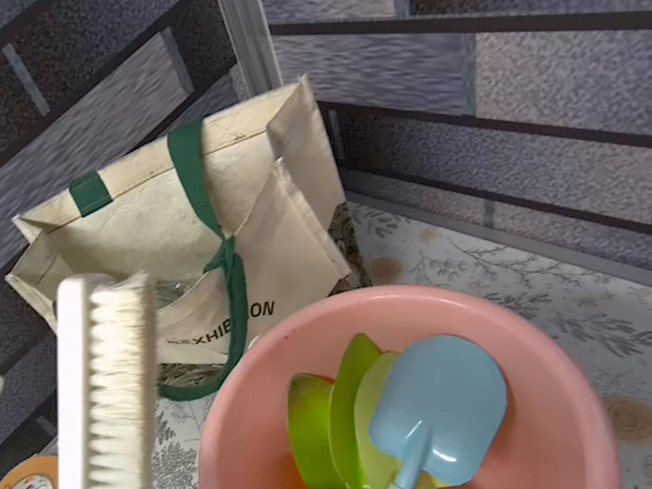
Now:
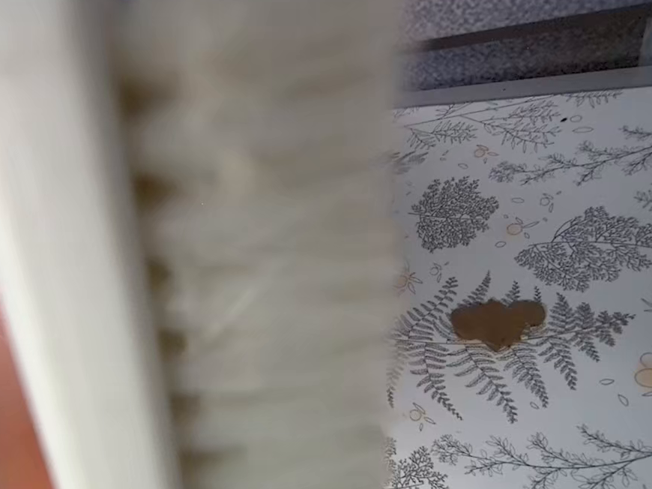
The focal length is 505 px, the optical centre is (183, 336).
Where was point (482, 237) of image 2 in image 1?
out of view
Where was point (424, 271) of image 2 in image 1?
out of view
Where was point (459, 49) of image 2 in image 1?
out of view
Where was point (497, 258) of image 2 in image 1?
out of view
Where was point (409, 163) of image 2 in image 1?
out of view
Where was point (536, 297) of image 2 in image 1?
out of view
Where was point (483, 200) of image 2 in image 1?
out of view
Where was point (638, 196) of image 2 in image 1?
out of view
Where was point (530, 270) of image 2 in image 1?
out of view
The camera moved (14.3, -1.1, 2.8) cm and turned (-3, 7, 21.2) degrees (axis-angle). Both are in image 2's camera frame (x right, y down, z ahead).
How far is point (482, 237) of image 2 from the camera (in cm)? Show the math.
In image 1: out of view, so can't triangulate
Depth by eye ≈ 37.0 cm
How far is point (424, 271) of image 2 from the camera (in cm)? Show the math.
In image 1: out of view, so can't triangulate
Depth by eye ≈ 38.2 cm
